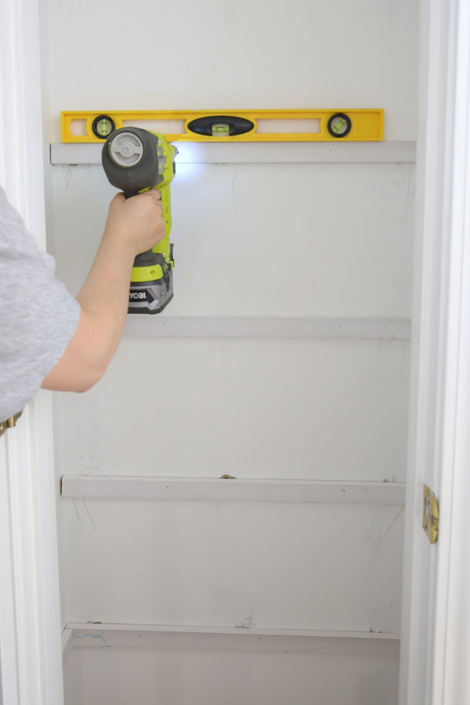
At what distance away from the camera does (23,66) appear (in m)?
0.92

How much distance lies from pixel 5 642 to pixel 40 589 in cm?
9

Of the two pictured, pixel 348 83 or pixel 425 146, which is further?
pixel 348 83

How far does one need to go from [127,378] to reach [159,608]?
27.6 inches

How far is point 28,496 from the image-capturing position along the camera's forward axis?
3.21ft

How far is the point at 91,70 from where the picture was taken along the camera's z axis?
1673 mm

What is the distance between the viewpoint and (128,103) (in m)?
1.68

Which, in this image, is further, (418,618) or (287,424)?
(287,424)

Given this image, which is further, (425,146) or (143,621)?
(143,621)

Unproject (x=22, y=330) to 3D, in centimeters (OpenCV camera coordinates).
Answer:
(-23, -2, 68)

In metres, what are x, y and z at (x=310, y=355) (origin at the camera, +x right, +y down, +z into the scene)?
(0.21, 0.01, 1.77)

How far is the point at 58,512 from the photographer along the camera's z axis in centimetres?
181

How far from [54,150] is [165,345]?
60 cm

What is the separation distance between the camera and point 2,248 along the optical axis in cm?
66

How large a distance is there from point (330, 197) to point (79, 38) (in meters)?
0.79

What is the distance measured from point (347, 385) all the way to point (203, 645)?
2.93 feet

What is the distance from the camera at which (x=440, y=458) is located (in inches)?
31.9

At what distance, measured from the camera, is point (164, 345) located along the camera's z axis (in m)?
1.78

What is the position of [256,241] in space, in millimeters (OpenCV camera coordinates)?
(60, -307, 1735)

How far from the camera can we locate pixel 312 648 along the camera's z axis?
1.87 metres

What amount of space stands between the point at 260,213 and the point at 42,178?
2.66 ft
